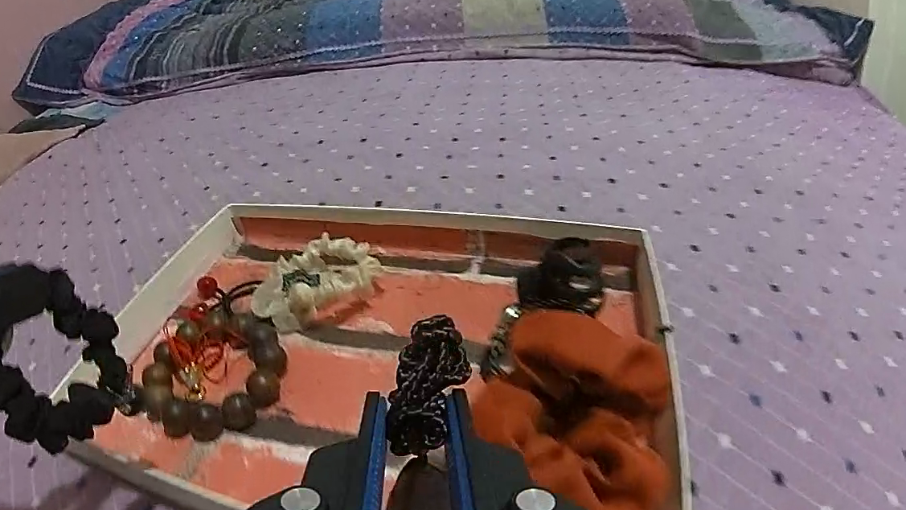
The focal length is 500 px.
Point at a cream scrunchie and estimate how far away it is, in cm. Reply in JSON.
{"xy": [313, 280], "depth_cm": 31.6}
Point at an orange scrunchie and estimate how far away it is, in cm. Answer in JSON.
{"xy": [579, 409], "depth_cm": 17.8}
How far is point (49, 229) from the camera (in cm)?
50.3
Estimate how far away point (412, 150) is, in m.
0.518
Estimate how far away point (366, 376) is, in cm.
27.3
